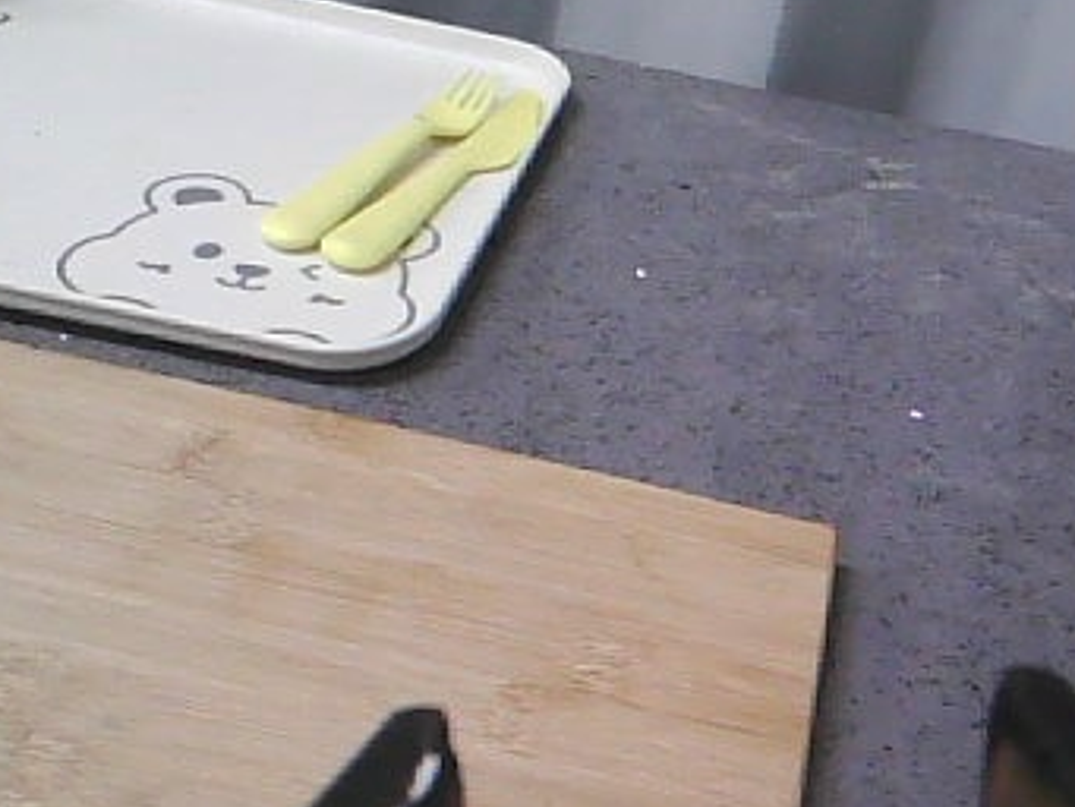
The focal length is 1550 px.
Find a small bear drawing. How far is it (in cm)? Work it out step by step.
Location: (187, 256)
Endpoints: (118, 226), (412, 300)
Size in pixels = sqrt((412 - 118)^2 + (300 - 226)^2) = 303 px
Real size ≈ 10.4 cm
Depth = focal length * real size / size in pixels = 1550 * 10.4 / 303 = 53.2 cm
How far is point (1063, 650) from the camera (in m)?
0.43
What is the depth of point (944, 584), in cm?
44.9
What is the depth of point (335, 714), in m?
0.35
